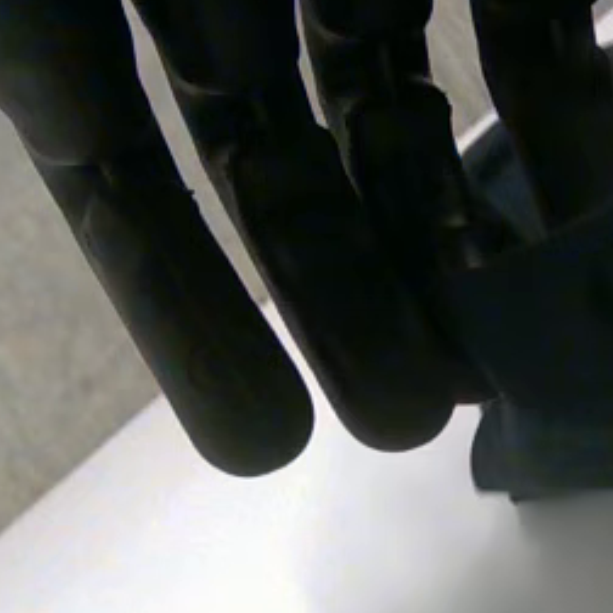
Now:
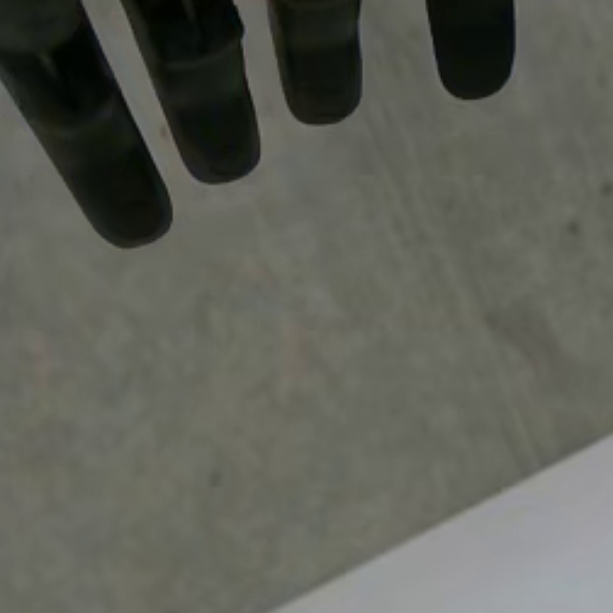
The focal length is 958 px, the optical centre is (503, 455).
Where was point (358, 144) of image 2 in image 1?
out of view
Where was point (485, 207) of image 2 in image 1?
out of view
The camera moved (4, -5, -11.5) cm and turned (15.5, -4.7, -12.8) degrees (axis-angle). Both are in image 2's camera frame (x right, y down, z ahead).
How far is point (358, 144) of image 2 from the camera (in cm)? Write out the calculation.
In image 1: out of view, so can't triangulate
Depth ≈ 65.0 cm
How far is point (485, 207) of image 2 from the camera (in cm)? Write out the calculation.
In image 1: out of view, so can't triangulate
Depth ≈ 68.1 cm
